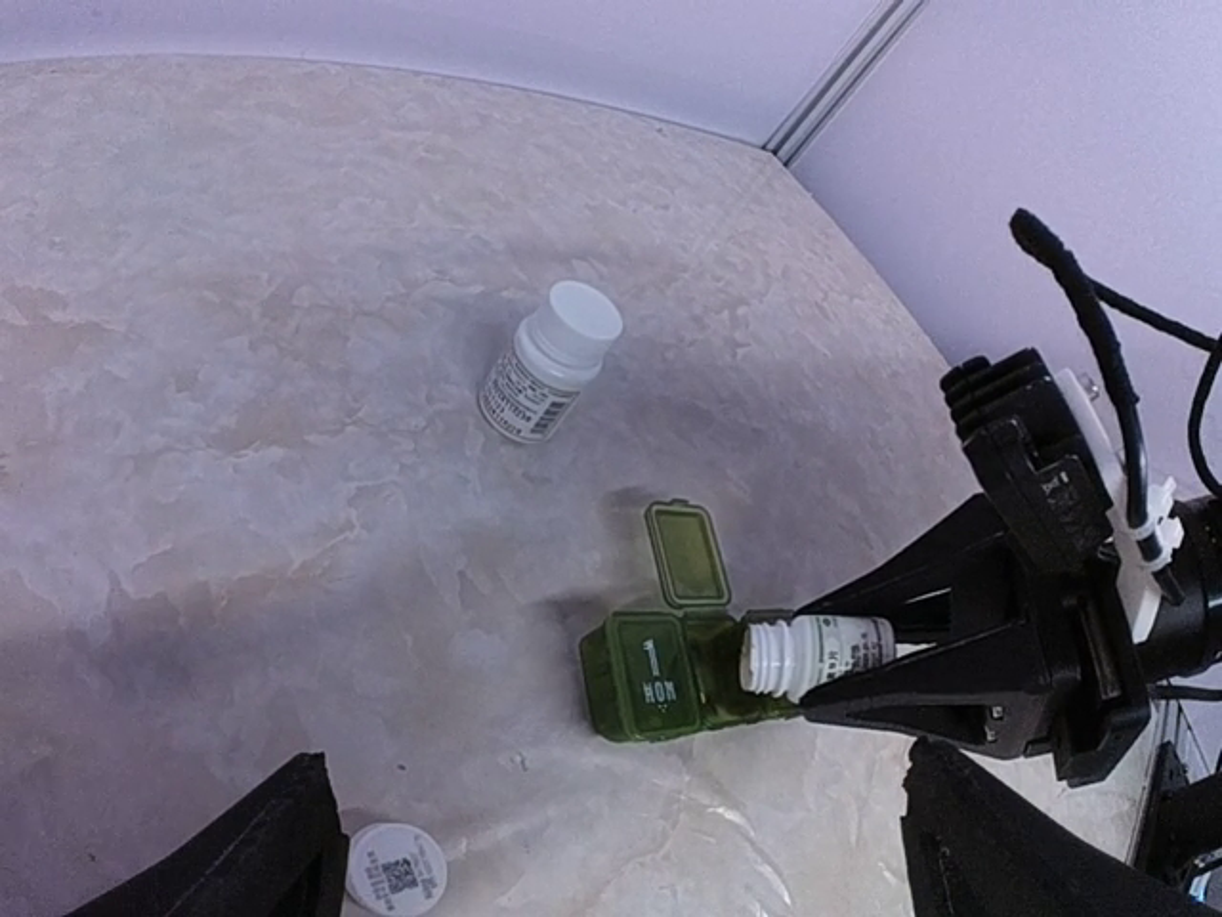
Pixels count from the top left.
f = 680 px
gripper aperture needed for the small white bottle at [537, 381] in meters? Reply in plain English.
Maybe 0.030m.
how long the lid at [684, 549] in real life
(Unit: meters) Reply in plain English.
Probably 0.040m.
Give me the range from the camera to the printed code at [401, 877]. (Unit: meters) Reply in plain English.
It's about 0.139m away.
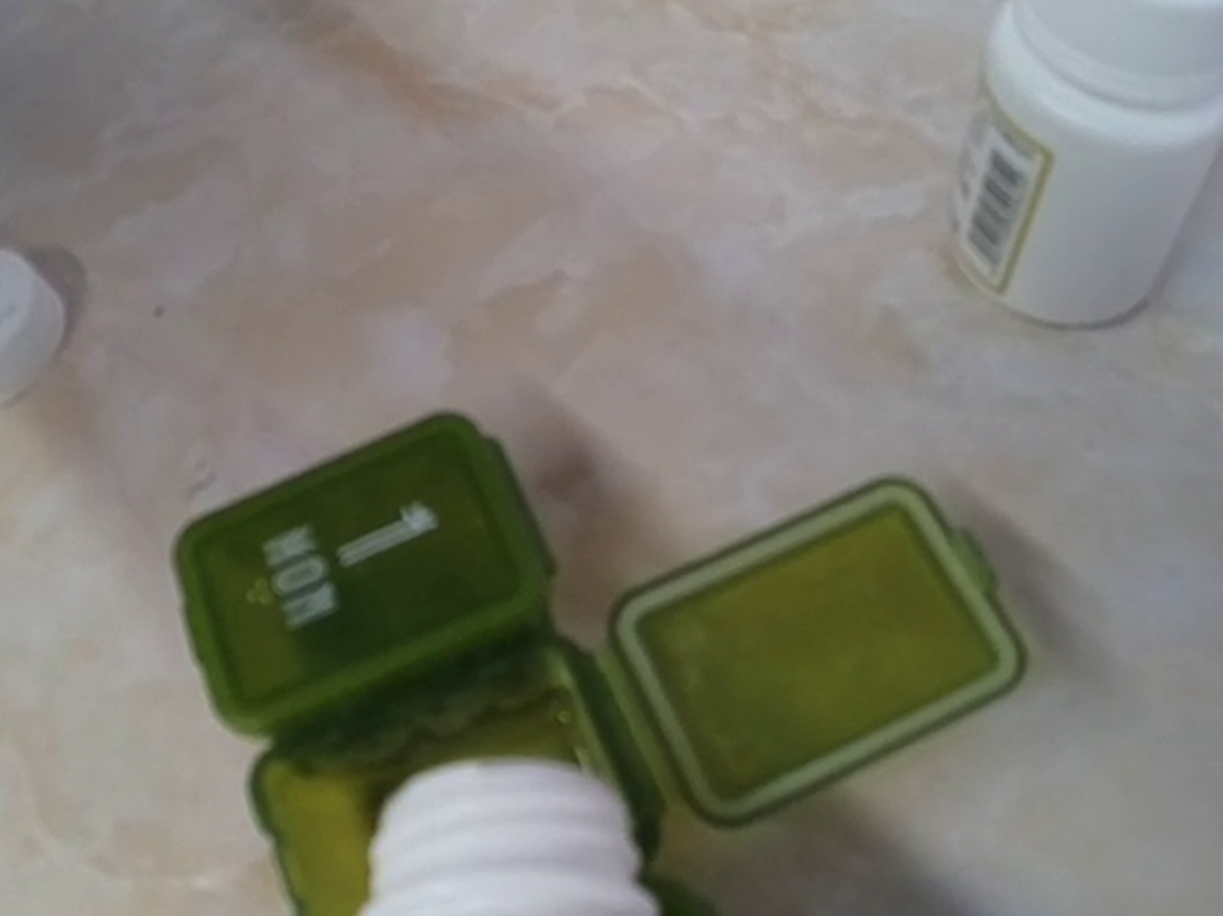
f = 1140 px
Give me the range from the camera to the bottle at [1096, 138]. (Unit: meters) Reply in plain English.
It's about 0.128m away.
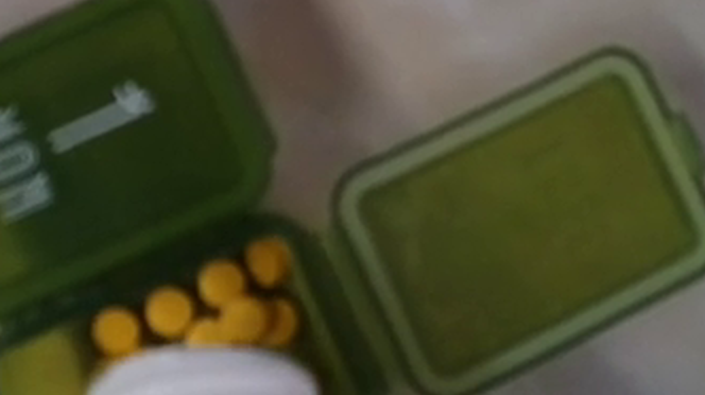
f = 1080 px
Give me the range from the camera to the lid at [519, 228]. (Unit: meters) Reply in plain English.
It's about 0.117m away.
